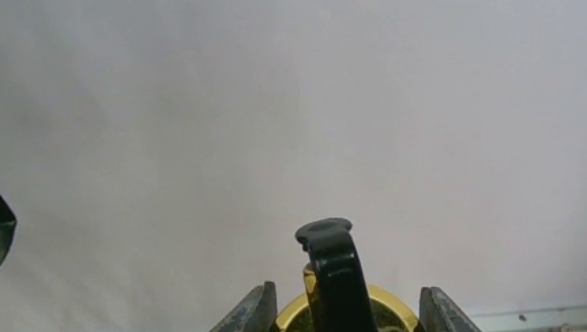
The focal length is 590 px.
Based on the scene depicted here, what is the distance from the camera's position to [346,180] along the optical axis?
0.501 metres

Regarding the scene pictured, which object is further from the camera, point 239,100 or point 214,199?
point 214,199

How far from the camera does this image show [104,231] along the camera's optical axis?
1.812 feet

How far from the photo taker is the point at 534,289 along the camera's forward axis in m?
0.627

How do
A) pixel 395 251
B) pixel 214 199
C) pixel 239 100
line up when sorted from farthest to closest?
1. pixel 395 251
2. pixel 214 199
3. pixel 239 100

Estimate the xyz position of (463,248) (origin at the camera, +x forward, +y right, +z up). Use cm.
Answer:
(57.3, 17.1, -8.2)

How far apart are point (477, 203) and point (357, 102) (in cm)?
16.6

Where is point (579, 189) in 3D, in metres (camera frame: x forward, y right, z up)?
(0.510, 0.261, -0.021)

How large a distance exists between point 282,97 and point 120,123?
12.2 cm

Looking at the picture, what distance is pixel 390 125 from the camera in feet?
1.499

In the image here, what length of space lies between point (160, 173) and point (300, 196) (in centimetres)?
11.7

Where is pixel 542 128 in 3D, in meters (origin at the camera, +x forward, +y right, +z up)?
(0.457, 0.200, 0.031)

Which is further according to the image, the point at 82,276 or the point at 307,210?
the point at 82,276

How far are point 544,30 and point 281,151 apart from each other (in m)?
0.215

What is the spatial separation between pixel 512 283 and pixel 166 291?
372mm

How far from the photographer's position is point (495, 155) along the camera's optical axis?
0.479 meters

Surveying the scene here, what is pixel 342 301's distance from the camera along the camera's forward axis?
0.109 meters

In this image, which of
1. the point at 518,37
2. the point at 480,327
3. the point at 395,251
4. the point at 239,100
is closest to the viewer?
the point at 518,37

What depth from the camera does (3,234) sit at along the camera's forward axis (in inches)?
9.20

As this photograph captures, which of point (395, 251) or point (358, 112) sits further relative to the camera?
point (395, 251)

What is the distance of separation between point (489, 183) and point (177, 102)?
26.8cm

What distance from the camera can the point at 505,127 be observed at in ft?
1.495

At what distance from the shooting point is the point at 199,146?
1.557ft
